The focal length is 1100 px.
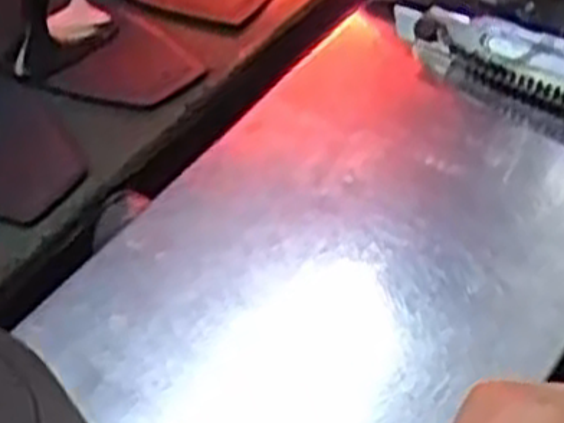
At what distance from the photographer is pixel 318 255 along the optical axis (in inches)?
19.59

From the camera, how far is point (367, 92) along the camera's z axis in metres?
0.59

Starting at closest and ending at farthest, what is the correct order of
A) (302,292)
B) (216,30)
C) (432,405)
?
(432,405), (302,292), (216,30)

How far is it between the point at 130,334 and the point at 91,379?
0.03 meters

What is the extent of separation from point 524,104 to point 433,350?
0.570 ft

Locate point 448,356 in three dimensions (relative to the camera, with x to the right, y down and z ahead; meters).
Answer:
(0.069, 0.060, 0.457)

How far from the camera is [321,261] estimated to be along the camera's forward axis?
0.50 metres

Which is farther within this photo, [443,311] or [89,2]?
[89,2]

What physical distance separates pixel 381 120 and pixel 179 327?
0.17 meters

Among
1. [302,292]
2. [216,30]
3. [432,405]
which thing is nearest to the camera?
[432,405]

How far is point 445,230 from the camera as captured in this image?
0.51 meters

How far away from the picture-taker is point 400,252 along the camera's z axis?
1.633 feet

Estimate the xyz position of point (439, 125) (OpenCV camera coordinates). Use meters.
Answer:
(0.083, -0.045, 0.577)

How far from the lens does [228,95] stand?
0.61m

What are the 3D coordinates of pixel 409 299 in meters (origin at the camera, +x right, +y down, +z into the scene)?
(0.056, 0.039, 0.478)

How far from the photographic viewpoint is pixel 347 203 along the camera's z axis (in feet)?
1.71

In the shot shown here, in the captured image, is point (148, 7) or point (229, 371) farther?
point (148, 7)

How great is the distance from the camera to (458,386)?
0.45 metres

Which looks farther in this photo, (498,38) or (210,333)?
(498,38)

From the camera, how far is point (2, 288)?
510 mm

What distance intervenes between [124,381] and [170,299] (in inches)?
1.69

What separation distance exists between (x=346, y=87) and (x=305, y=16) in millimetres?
87

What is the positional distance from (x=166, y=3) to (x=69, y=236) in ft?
0.61
